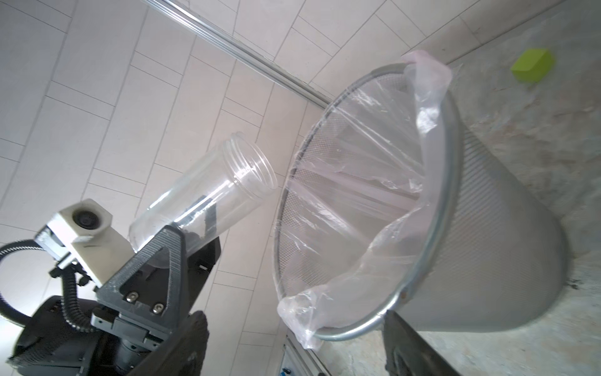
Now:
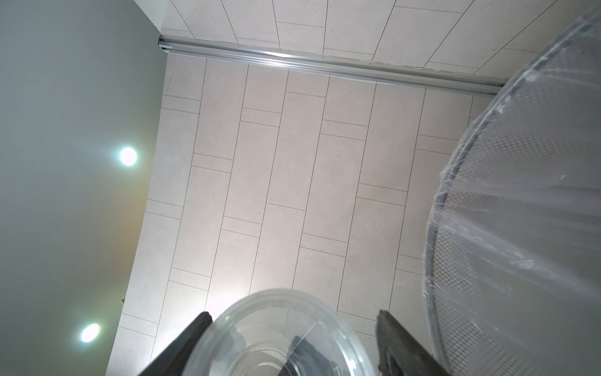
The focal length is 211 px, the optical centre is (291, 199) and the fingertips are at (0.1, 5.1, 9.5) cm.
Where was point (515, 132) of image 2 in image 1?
[328, 139]
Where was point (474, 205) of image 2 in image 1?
[308, 178]
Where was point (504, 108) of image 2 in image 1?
[324, 123]
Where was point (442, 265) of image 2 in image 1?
[287, 214]
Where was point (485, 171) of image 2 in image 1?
[314, 158]
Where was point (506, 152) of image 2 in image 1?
[324, 149]
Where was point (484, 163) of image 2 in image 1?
[314, 153]
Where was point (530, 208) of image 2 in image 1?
[330, 183]
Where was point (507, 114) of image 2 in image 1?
[325, 127]
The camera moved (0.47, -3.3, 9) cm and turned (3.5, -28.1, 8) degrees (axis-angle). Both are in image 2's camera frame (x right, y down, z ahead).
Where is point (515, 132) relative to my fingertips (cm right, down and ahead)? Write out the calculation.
Same point in image 1: (328, 139)
Lens distortion: small
Corrected for the turn = (328, 139) rotated by (-3.5, 28.1, -8) degrees = (443, 127)
Disparity in x = 443 − 515 = -72 px
Pixels from centre = 443 − 291 = 152 px
Depth = (focal length × move right − pixels from centre × move ahead) / disparity = (211 × 0.47 − 152 × 9) / (-72) = (99.17 − 1368) / (-72) = -1268.83 / (-72) = 17.6 cm
Right of the camera ≈ 18.8 cm
Down from the camera ≈ -5.2 cm
Offset = (right, down, depth) − fingertips = (18.8, -5.2, 17.6) − (0.1, 5.1, 9.5) = (18.7, -10.3, 8.1) cm
If I closed now, would that point be between the fingertips? no
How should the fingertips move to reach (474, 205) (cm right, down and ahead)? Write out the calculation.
Same point in image 1: (308, 178)
Lens distortion: small
Corrected for the turn = (308, 178) rotated by (-3.5, 28.1, -8) degrees = (423, 178)
Disparity in x = 423 − 474 = -51 px
Pixels from centre = 423 − 291 = 132 px
Depth = (focal length × move right − pixels from centre × move ahead) / disparity = (211 × 0.47 − 132 × 9) / (-51) = (99.17 − 1188) / (-51) = -1088.83 / (-51) = 21.3 cm
Right of the camera = (x − centre x) × depth / focal length = (474 − 291) × 21.3 / 211 = 18.5 cm
Down from the camera = (y − centre y) × depth / focal length = (205 − 199) × 21.3 / 211 = 0.6 cm
Offset = (right, down, depth) − fingertips = (18.5, 0.6, 21.3) − (0.1, 5.1, 9.5) = (18.4, -4.5, 11.8) cm
If I closed now, would that point be between the fingertips? no
